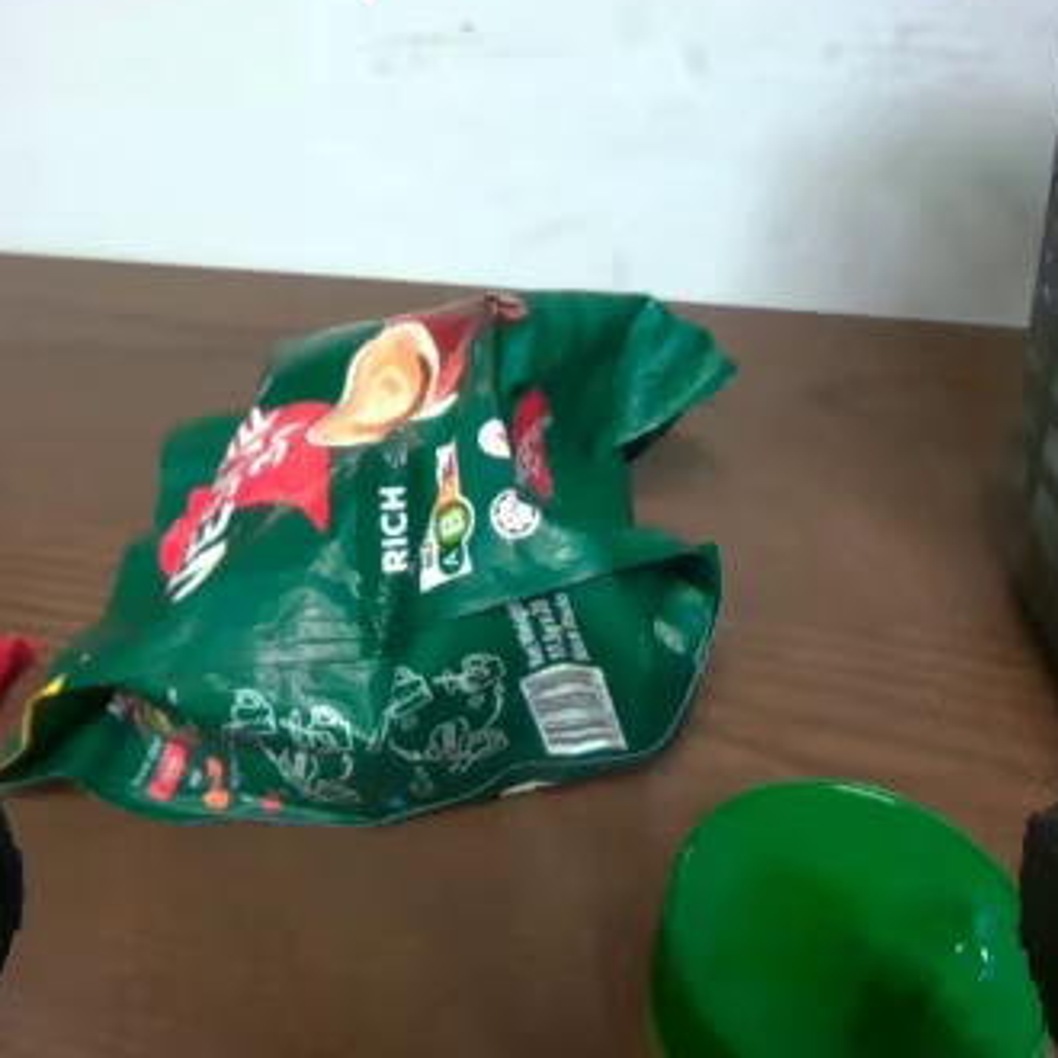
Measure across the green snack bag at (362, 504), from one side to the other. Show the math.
True size ≈ 16.2 cm
Edges: (362, 325), (362, 822)
Size in the image = 822 − 325 = 497 px
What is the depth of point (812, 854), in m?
0.195
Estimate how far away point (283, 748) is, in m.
0.276
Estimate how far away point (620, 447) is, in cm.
38.0
